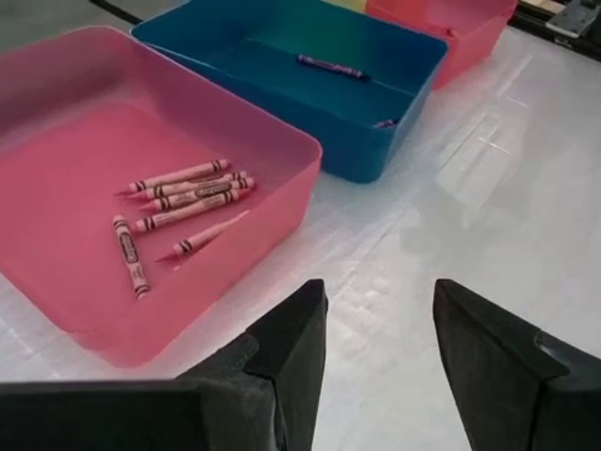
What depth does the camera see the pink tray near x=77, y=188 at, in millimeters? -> 334
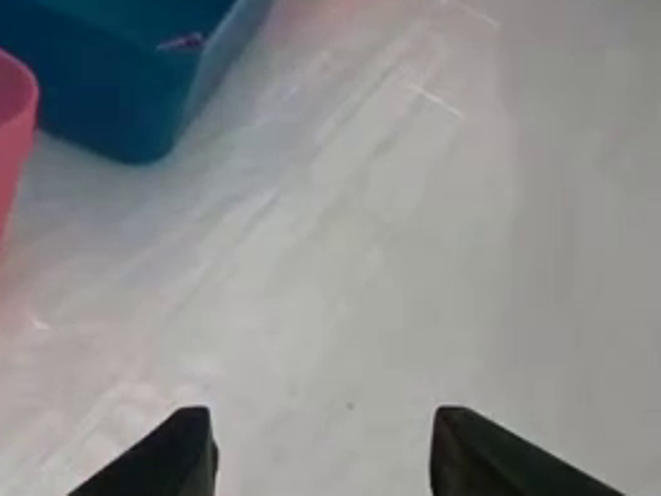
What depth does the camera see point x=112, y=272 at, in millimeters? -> 312
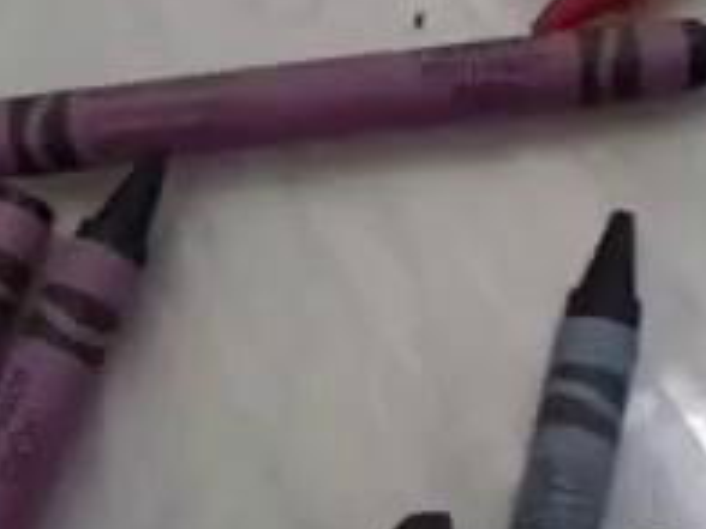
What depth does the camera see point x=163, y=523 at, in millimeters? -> 105
